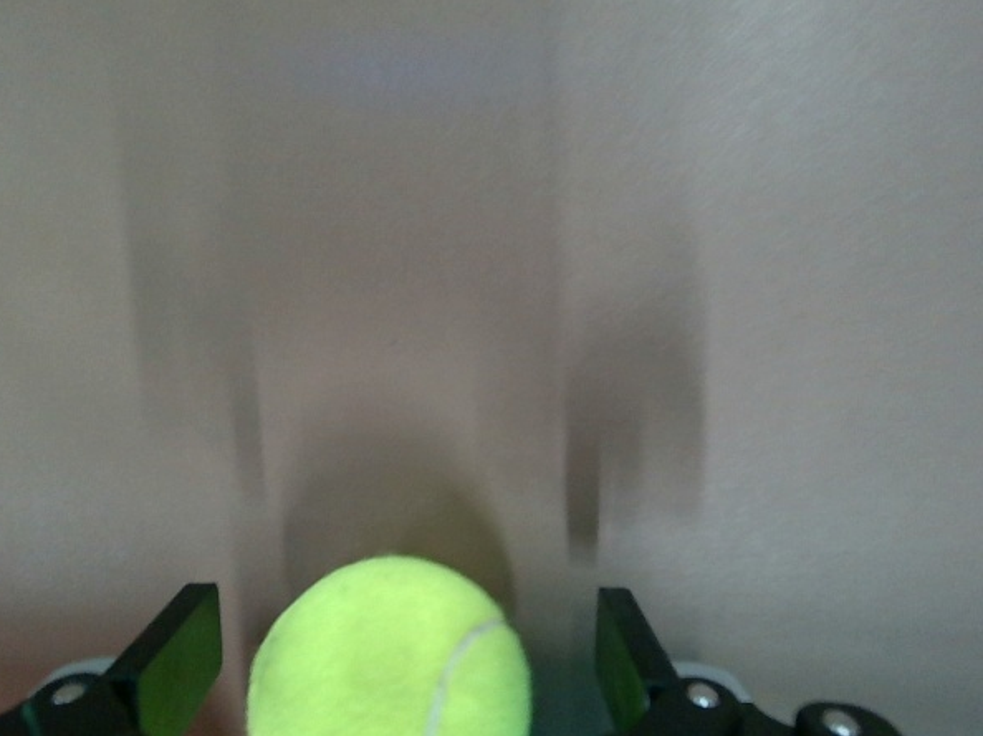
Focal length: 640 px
Measure the sideways offset of the tennis ball @ (393, 665) from the jaws. Answer: 0.4 centimetres to the left
How far up or down in the gripper frame must the TCP shift to be aligned with the tennis ball @ (393, 665)? Answer: 0.2 centimetres down
